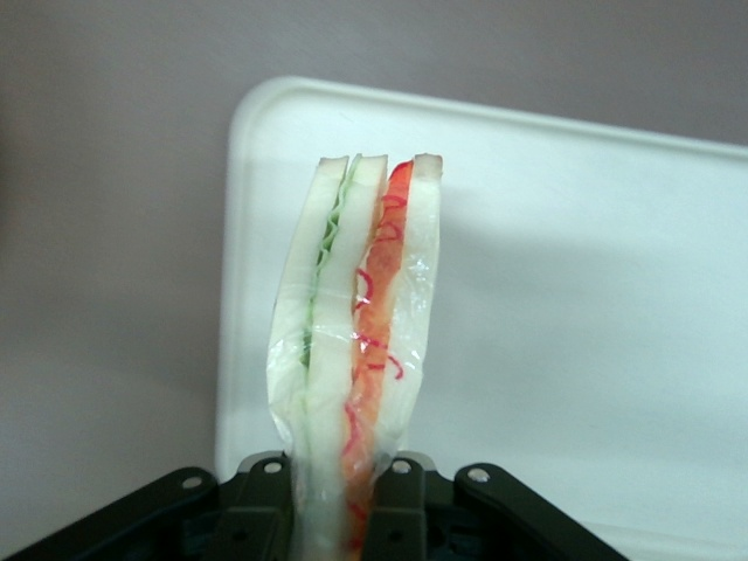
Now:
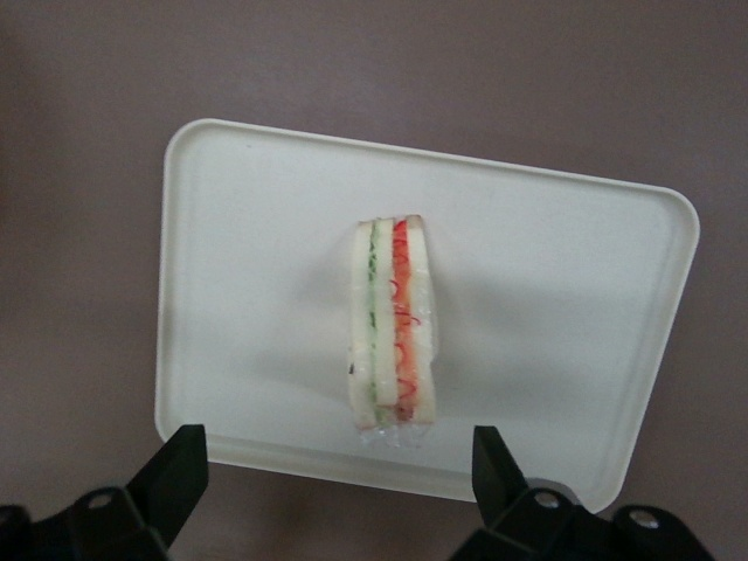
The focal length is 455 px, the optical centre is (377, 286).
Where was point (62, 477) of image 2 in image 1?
hidden
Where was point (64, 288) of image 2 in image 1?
[100, 302]
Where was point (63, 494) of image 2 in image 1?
hidden
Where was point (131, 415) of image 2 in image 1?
[187, 453]
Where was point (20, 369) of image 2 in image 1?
[49, 401]
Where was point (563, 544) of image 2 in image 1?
on the gripper
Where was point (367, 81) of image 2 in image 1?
[511, 25]
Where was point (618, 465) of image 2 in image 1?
out of view
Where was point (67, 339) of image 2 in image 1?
[105, 365]
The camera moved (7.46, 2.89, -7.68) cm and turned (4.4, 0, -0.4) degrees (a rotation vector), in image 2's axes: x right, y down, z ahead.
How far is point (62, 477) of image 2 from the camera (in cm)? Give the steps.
In image 1: hidden, so can't triangulate
Depth ≈ 39.1 cm
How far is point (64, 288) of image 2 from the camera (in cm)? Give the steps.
In image 1: (100, 302)
Lens distortion: small
Corrected for the turn = (100, 302) rotated by (-4.4, 0, 0.4) degrees = (98, 335)
Parallax in y = 335 − 288 = 47 px
Pixels from centre = 335 − 286 = 49 px
Depth = (focal length × move down − pixels from centre × move ahead) ÷ parallax = (455 × 2.89 − 49 × (-7.68)) ÷ 47 = (1314.95 − (-376.32)) ÷ 47 = 1691.27 ÷ 47 = 36.0 cm
